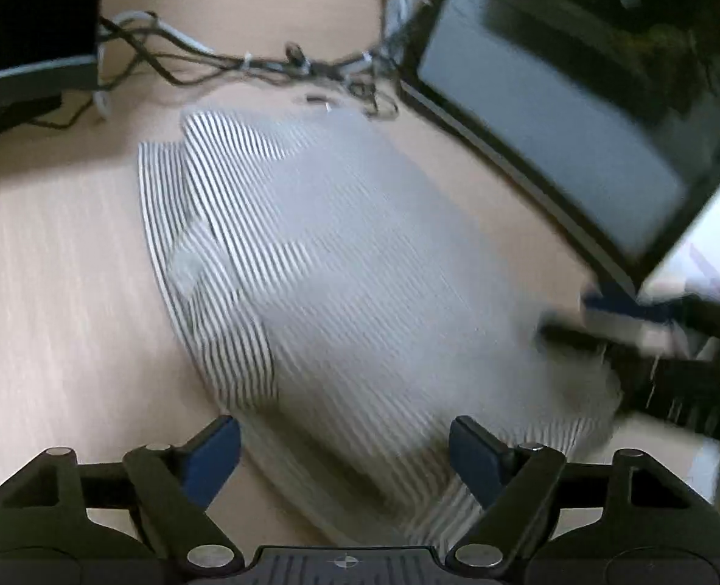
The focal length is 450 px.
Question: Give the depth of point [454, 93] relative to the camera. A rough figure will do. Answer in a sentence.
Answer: Point [454, 93] is at a depth of 0.46 m.

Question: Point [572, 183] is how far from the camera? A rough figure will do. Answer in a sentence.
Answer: As far as I can tell, point [572, 183] is 0.38 m from the camera.

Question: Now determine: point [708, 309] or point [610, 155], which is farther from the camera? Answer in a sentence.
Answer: Of point [708, 309] and point [610, 155], the one farther from the camera is point [610, 155].

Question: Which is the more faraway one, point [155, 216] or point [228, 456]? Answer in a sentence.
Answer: Of point [155, 216] and point [228, 456], the one sitting further away is point [155, 216].

